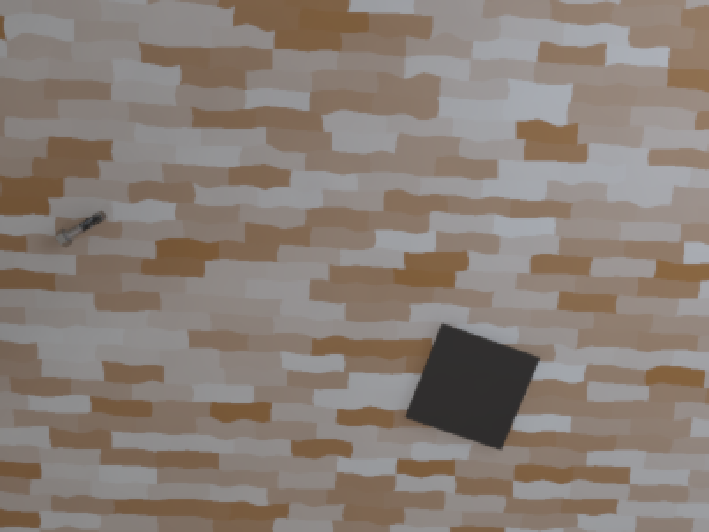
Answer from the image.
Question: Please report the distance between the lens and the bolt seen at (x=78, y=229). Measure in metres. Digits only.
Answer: 0.405

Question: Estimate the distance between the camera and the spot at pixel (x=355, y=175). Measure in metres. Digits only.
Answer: 0.402

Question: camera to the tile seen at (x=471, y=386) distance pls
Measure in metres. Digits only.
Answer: 0.419

